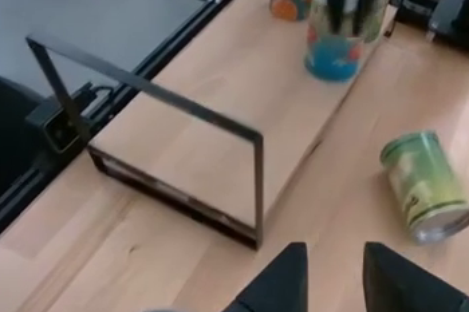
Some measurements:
[request] Should the hand be moved left or right to match up with the green-labelled can at (437,212)? Use a full sentence.
[reply] The green-labelled can at (437,212) lies to the gripper's right.
[request] How far forward, along the gripper's axis, is the green-labelled can at (437,212) from the tips of the jaws? Use a full sentence.
[reply] The approach-axis offset between the TCP and the green-labelled can at (437,212) is 28.1cm.
